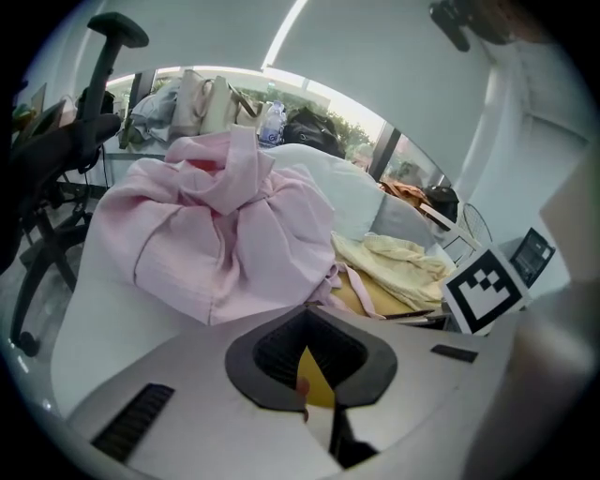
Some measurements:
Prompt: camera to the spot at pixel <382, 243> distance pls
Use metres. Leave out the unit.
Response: 0.359

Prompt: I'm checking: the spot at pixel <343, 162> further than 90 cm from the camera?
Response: no

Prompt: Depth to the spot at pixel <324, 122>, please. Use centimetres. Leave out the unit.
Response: 64.8

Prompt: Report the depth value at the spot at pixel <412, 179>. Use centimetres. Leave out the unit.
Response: 115.6

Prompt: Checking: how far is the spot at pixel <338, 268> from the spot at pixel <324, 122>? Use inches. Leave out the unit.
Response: 31.6

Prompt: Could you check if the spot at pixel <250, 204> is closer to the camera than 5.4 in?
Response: no

